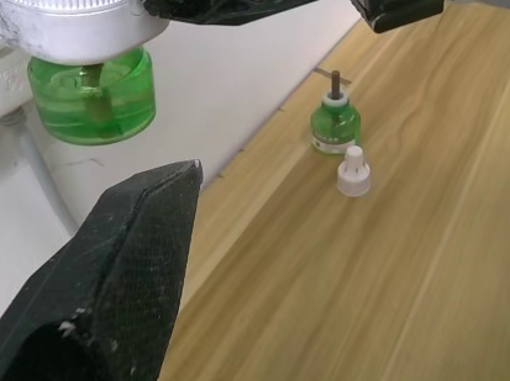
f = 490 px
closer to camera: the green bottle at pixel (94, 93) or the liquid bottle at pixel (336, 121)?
Of the green bottle at pixel (94, 93) and the liquid bottle at pixel (336, 121), the one in front from the camera's view is the green bottle.
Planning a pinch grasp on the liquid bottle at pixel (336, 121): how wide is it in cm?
The width across the liquid bottle at pixel (336, 121) works out to 3.9 cm.
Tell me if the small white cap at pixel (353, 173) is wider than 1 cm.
Yes.
